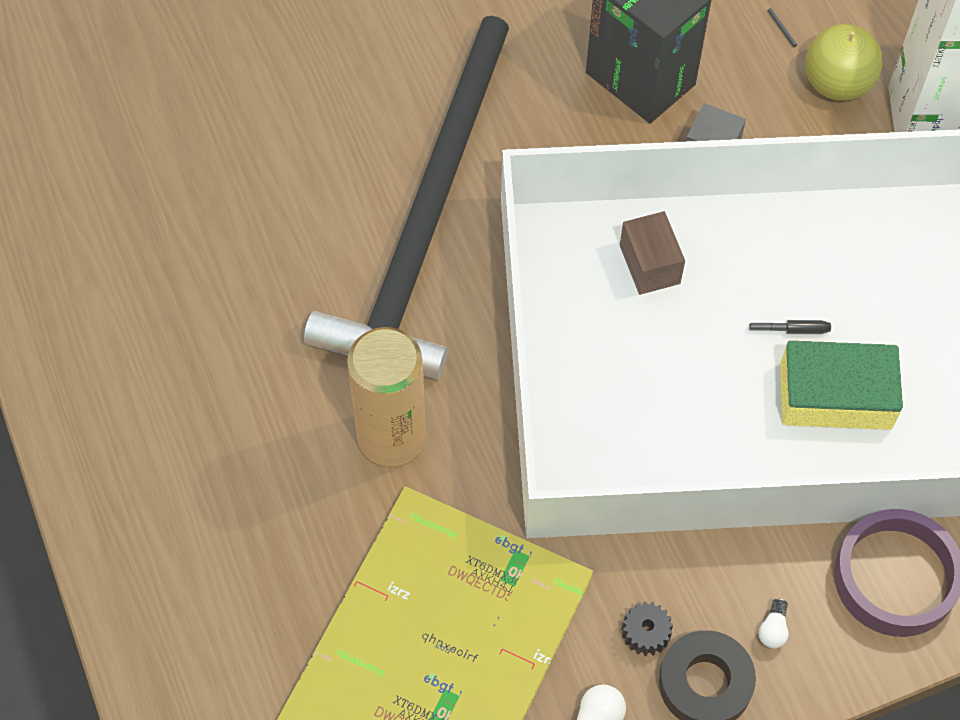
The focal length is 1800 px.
In this image, the depth of point x=125, y=609 is roughly 4.3 feet.
In this image, the depth of the gear at x=649, y=620 is roughly 4.3 feet.
In this image, the depth of point x=894, y=67 is roughly 5.1 feet.
